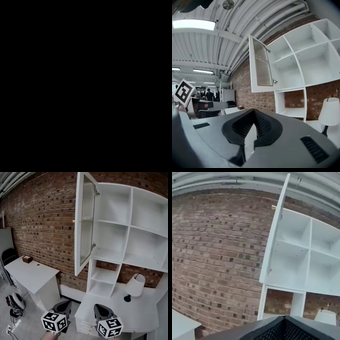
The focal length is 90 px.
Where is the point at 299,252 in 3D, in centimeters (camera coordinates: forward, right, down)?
(69.4, 35.9, -3.8)

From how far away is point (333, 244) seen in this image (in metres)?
0.761

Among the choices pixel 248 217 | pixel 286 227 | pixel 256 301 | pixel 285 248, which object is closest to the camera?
pixel 285 248

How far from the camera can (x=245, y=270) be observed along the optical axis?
884 mm

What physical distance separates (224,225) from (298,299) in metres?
1.103

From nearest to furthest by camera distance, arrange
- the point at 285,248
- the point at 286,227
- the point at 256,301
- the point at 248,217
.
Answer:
the point at 285,248 → the point at 256,301 → the point at 286,227 → the point at 248,217

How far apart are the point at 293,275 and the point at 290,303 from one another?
29.1cm

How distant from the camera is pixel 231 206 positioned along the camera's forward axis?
117.3 centimetres

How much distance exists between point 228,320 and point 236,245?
2.511 ft

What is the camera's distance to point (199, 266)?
3.109 ft

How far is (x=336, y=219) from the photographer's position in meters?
1.048

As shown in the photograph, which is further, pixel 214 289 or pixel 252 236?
pixel 252 236

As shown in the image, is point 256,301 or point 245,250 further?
point 245,250

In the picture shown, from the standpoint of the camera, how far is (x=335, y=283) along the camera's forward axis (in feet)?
1.963

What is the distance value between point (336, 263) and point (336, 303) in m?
0.519

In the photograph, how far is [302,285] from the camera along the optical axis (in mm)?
554

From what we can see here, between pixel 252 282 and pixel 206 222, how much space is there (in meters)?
0.956

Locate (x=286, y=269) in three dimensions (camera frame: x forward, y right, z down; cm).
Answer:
(76.5, 27.7, 12.2)

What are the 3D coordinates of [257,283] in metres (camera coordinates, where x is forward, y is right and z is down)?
(0.832, 0.013, 0.260)

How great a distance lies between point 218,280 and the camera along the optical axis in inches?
34.63

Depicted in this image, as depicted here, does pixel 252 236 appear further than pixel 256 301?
Yes

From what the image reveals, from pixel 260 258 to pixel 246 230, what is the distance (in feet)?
1.208

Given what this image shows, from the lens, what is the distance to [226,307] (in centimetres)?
78.7
